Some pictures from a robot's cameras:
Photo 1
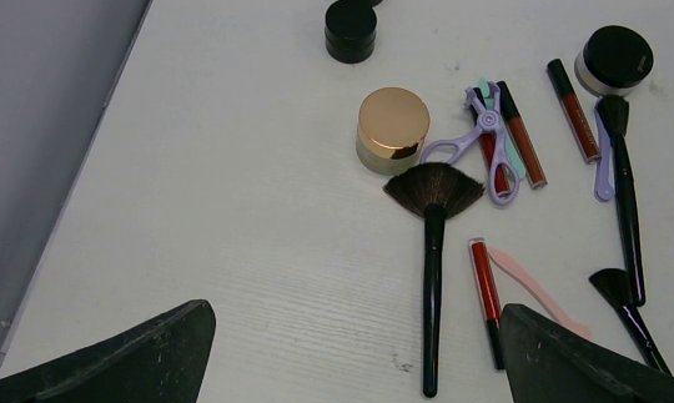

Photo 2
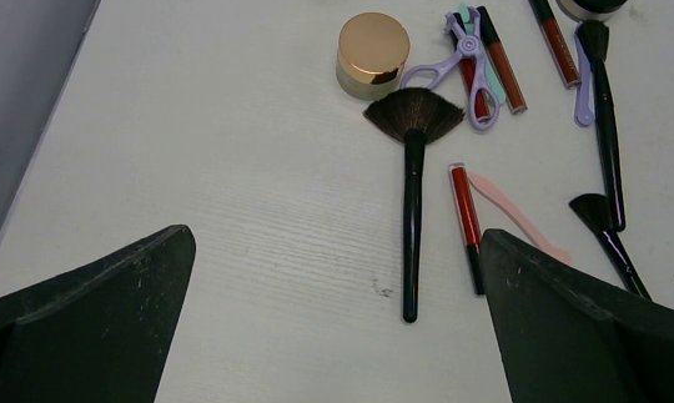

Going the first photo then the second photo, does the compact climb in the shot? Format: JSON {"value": "yes"}
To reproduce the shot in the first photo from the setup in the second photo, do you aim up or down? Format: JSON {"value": "up"}
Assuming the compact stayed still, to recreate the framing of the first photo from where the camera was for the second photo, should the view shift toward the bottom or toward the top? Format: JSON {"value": "toward the top"}
